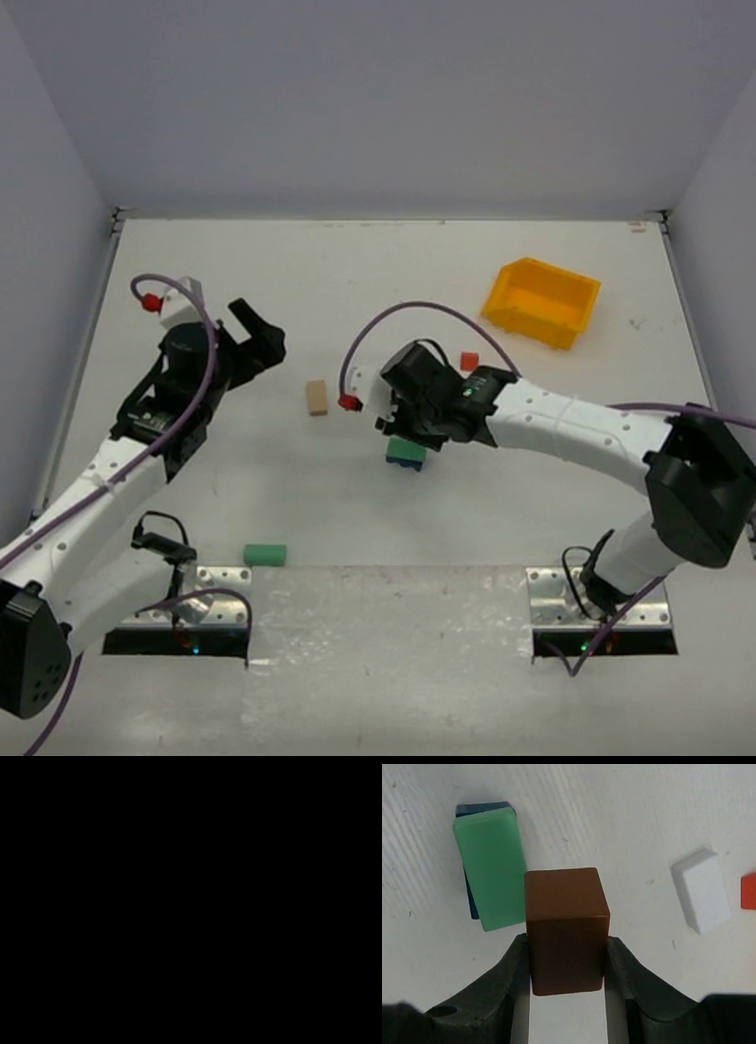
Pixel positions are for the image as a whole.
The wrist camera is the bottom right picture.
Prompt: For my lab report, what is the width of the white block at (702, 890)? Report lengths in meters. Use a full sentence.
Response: The true width of the white block at (702, 890) is 0.033 meters.

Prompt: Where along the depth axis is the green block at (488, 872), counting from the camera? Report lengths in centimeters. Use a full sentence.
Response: In camera coordinates, the green block at (488, 872) has a depth of 17.3 centimeters.

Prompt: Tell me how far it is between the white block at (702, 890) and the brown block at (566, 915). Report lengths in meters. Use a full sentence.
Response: The straight-line distance between the white block at (702, 890) and the brown block at (566, 915) is 0.162 meters.

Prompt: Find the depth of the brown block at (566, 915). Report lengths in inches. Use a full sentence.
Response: The distance from the camera to the brown block at (566, 915) is 4.8 inches.

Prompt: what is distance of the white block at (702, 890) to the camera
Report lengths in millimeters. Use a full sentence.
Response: Looking through the camera, the white block at (702, 890) is about 254 millimeters away.

